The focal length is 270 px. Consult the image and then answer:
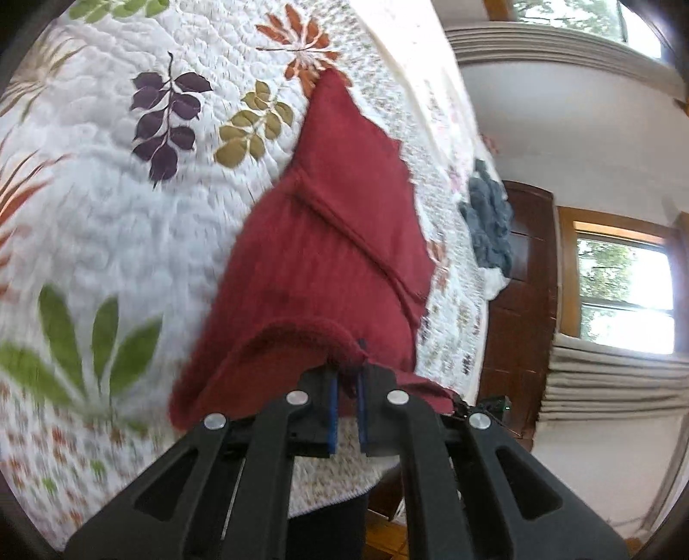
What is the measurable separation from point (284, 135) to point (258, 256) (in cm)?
10.9

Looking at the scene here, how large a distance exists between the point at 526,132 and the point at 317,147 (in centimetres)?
218.4

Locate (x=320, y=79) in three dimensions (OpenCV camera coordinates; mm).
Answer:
(-30, -227, 230)

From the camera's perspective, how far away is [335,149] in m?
0.257

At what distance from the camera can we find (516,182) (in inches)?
61.91

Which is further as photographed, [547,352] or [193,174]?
[547,352]

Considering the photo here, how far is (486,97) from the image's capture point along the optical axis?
4.448 feet

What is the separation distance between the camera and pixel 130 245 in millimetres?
111

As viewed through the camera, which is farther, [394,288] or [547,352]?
[547,352]

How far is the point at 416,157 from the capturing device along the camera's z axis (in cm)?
54.7

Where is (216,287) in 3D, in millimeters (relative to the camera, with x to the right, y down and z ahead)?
(-88, 2, 165)

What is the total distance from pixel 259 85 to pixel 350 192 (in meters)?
0.155

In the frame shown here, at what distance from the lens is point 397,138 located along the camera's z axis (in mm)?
438

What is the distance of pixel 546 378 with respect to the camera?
113.2 centimetres

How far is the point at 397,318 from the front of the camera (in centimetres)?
45.3

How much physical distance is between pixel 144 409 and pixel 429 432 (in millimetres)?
166

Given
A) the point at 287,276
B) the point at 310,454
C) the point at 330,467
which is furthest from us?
the point at 330,467

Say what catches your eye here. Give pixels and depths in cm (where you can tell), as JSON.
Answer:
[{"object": "dark wooden door", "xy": [525, 301], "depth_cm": 132.3}, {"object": "leaf-patterned quilt", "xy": [107, 206]}, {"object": "window", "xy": [624, 293]}, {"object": "dark red knit sweater", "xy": [327, 241], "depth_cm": 27.3}]
